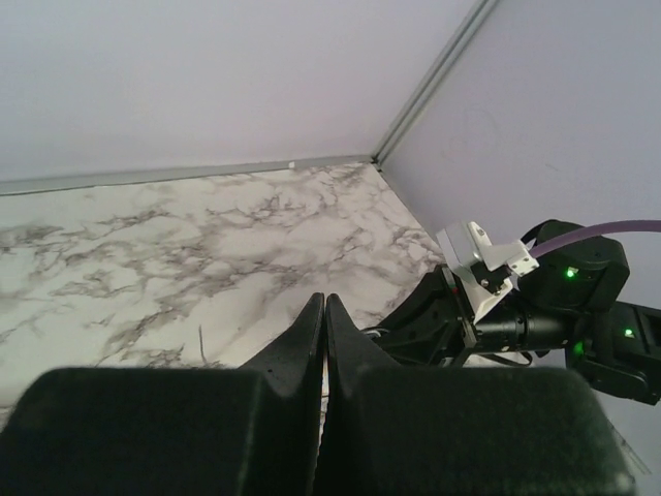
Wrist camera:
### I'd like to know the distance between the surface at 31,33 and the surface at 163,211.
26.2 cm

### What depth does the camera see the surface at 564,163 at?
76.1 cm

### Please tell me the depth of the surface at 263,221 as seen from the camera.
70.2 cm

